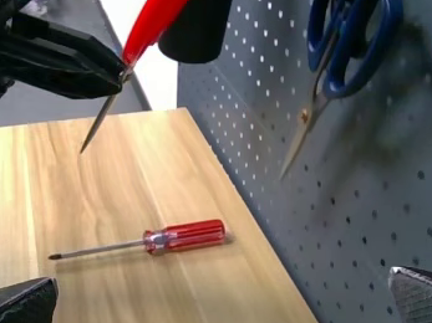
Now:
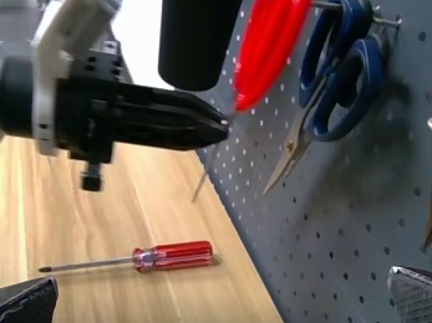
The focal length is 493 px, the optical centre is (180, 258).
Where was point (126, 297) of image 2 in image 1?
[139, 281]
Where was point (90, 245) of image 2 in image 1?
[99, 231]
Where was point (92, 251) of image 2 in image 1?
[102, 237]
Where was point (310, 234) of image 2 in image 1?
[325, 201]
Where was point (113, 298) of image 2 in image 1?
[126, 283]
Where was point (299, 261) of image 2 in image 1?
[315, 231]
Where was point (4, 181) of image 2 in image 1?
[10, 174]
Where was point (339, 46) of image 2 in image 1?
out of view
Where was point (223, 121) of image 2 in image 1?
moved
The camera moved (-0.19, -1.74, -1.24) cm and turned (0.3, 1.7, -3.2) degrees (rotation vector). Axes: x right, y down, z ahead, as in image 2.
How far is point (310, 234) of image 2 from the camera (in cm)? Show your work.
Same point in image 1: (325, 201)
Lens distortion: small
Without the rotation = (325, 201) rotated by (-0.3, -1.7, 3.2) degrees = (312, 212)
Shift in y = 212 − 234 = -22 px
Pixels from centre = 212 − 258 = -46 px
Depth = (focal length × move down − pixels from centre × move ahead) / shift = (493 × (-1.74) − (-46) × (-1.24)) / (-22) = (-857.82 − 57.04) / (-22) = -914.86 / (-22) = 41.6 cm
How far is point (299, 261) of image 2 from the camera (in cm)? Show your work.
Same point in image 1: (315, 231)
Lens distortion: small
Without the rotation = (315, 231) rotated by (-0.3, -1.7, 3.2) degrees = (301, 241)
Shift in y = 241 − 261 = -20 px
Pixels from centre = 241 − 258 = -17 px
Depth = (focal length × move down − pixels from centre × move ahead) / shift = (493 × (-1.74) − (-17) × (-1.24)) / (-20) = (-857.82 − 21.08) / (-20) = -878.9 / (-20) = 43.9 cm
